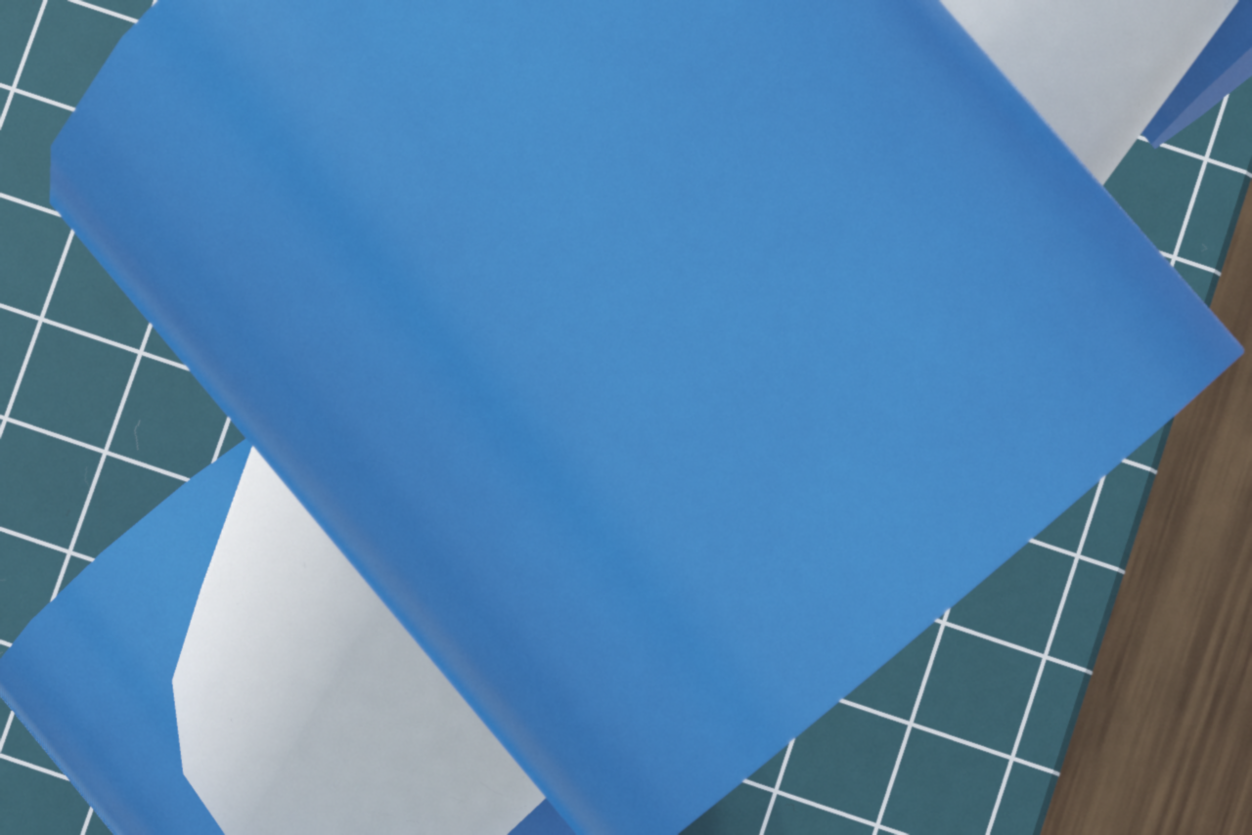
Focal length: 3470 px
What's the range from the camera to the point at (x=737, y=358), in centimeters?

35.6

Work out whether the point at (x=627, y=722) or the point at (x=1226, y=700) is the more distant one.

point at (x=1226, y=700)

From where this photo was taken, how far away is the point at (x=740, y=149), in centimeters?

35.9

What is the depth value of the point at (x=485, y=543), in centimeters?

36.9

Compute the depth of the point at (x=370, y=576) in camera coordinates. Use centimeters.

39.6

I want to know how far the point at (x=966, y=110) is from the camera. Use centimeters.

37.5

